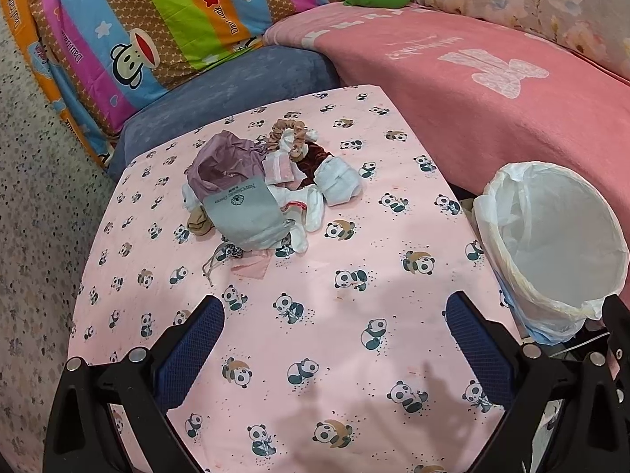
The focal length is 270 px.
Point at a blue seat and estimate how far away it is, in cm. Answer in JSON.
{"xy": [266, 75], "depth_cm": 73.0}
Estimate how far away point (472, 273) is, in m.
0.261
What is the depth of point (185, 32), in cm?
70.2
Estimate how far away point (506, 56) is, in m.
0.513
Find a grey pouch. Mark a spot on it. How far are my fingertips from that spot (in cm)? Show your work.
Where the fingertips would meet: at (335, 288), depth ≈ 13.1 cm
Grey pouch: at (246, 213), depth ≈ 28.0 cm
Forward = object depth - fingertip depth = 28.0 - 13.1 = 14.9 cm
Right of the fingertips ≈ -9.4 cm
Down from the fingertips ≈ -3.8 cm
Straight-line distance = √(forward² + right² + down²) = √(14.9² + (-9.4)² + (-3.8)²) = 18.0 cm
